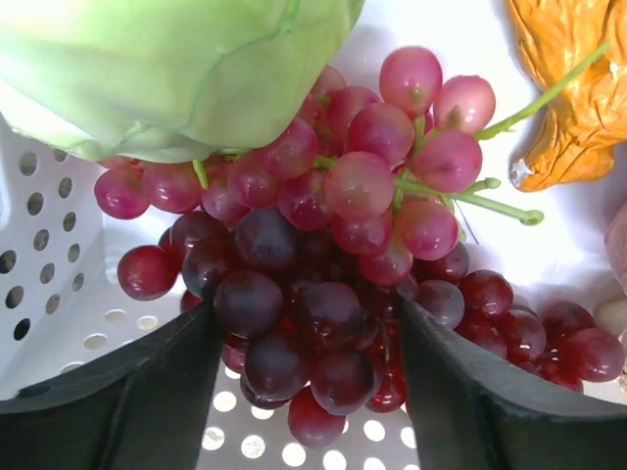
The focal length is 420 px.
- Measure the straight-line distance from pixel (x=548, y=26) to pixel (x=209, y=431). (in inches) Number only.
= 6.9
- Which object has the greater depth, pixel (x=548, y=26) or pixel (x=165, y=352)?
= pixel (x=548, y=26)
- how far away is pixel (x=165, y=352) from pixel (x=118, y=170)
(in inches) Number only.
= 2.7
